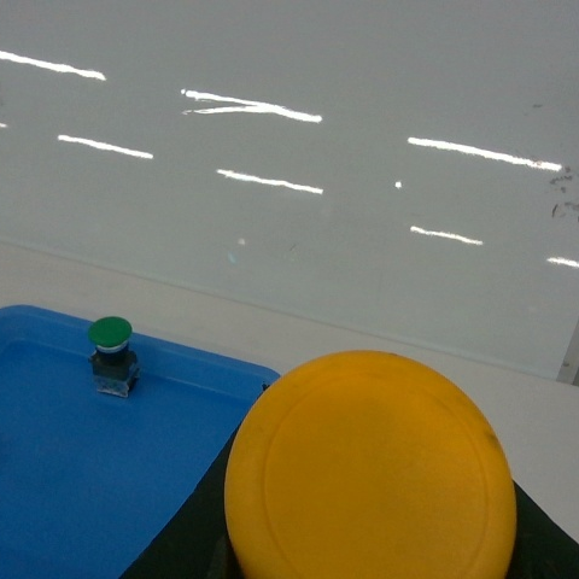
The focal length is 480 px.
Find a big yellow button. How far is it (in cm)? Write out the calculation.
Pixel: (369, 472)
Endpoints: (228, 465), (508, 465)
Span in pixels = 508 − 228 = 280 px
True span ≈ 4.1 cm
Distance from the camera = focal length × true span ÷ span in pixels = 480 × 4.1 ÷ 280 = 7.0 cm
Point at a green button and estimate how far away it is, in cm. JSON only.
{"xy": [111, 334], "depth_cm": 43.2}
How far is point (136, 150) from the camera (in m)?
0.608
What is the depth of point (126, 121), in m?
0.601
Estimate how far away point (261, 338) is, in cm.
56.9
